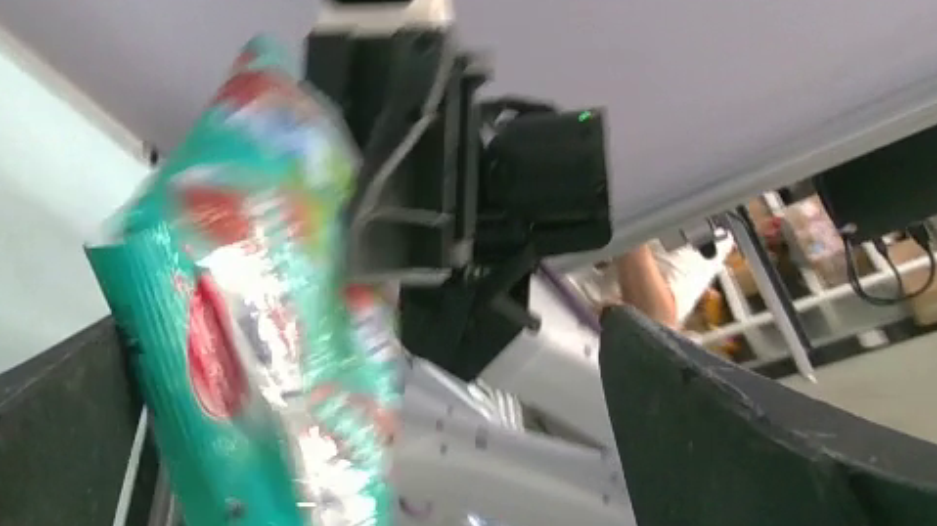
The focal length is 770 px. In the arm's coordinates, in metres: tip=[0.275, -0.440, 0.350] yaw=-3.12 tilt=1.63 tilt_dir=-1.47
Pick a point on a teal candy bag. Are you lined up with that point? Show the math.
Teal candy bag: at (267, 362)
Spot straight below the gripper: (255, 372)
Offset right in the picture ≈ 0.004 m
Offset up in the picture ≈ 0.005 m
Picture right, in the arm's axes = (cos(yaw), sin(yaw)) = (cos(-3.12), sin(-3.12)) = (-1.000, -0.022)
Picture up, in the arm's axes = (-sin(yaw), cos(yaw)) = (0.022, -1.000)
Move = offset right · picture right + offset up · picture up = 0.004 · (-1.000, -0.022) + 0.005 · (0.022, -1.000) = (-0.004, -0.005) m
New position = tip + move = (0.275, -0.440) + (-0.004, -0.005) = (0.271, -0.445) m
Distance to move = √((-0.004)² + (-0.005)²) = 0.006 m
Lined up (within 0.02 m)? 0.006 < 0.02, so yes
